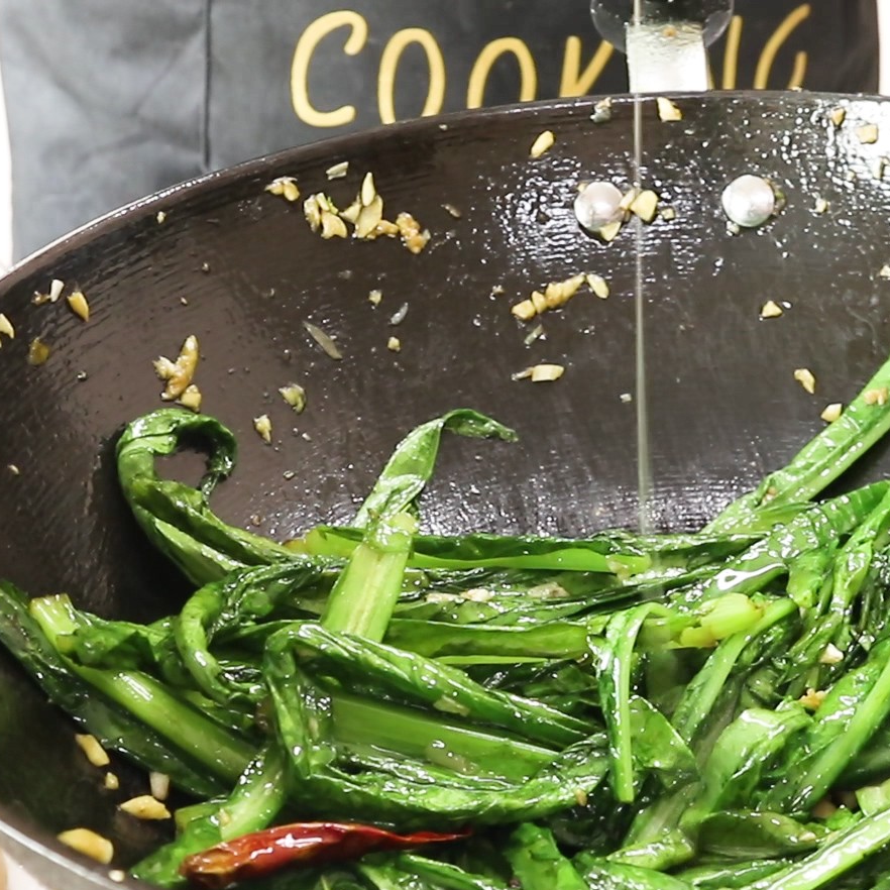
farther object (pixel (367, 310) | the dried red chili pepper near (298, 848))	pixel (367, 310)
d(pixel (825, 419), the dried red chili pepper near (298, 848))	23.3 cm
more distant: pixel (178, 100) or pixel (880, 846)	pixel (178, 100)
Euclidean distance pixel (178, 100) to pixel (367, 310)	10.7 cm
